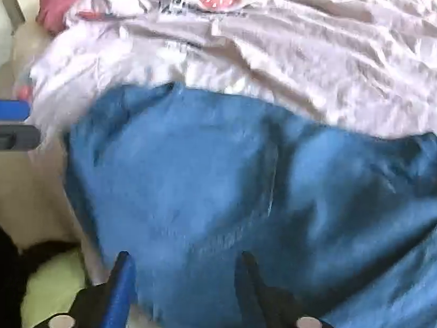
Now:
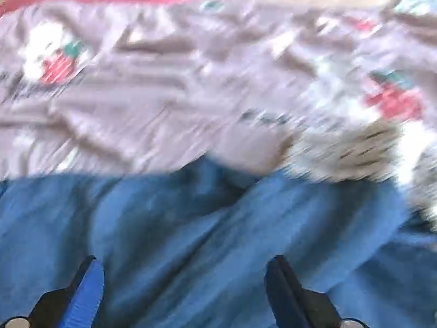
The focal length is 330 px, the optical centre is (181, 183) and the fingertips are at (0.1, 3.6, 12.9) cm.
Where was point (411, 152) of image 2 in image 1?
out of view
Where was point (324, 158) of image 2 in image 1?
out of view
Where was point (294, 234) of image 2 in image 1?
out of view
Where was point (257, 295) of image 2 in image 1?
out of view
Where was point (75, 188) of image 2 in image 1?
[267, 118]
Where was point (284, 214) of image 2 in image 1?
out of view
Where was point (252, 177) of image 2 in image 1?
out of view
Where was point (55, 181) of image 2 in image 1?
[238, 102]
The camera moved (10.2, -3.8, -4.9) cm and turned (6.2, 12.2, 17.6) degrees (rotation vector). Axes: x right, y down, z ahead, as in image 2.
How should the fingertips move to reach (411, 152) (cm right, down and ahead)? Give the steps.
In image 1: out of view, so can't triangulate
Estimated depth ≈ 21.2 cm
Right of the camera ≈ 18.0 cm
Down from the camera ≈ -2.4 cm
Offset = (right, down, depth) − fingertips = (18.0, -2.4, 21.2) − (0.1, 3.6, 12.9) = (17.9, -6.0, 8.3) cm
Between the fingers? no
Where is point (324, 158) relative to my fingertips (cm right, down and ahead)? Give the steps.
In image 1: out of view, so can't triangulate
Estimated depth ≈ 25.8 cm
Right of the camera ≈ 12.0 cm
Down from the camera ≈ -2.0 cm
Offset = (right, down, depth) − fingertips = (12.0, -2.0, 25.8) − (0.1, 3.6, 12.9) = (11.9, -5.6, 12.9) cm
Between the fingers? no
